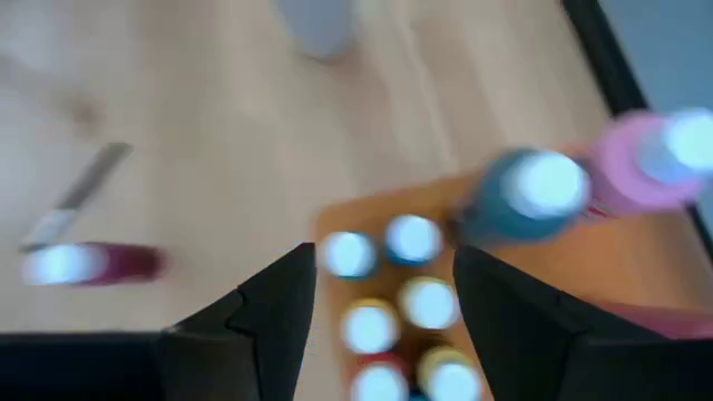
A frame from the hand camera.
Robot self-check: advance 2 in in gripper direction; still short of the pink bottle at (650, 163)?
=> yes
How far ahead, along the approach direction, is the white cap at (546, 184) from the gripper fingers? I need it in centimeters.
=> 5.3
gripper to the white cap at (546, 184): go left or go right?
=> right
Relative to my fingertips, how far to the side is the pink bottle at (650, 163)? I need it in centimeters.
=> right by 12.9
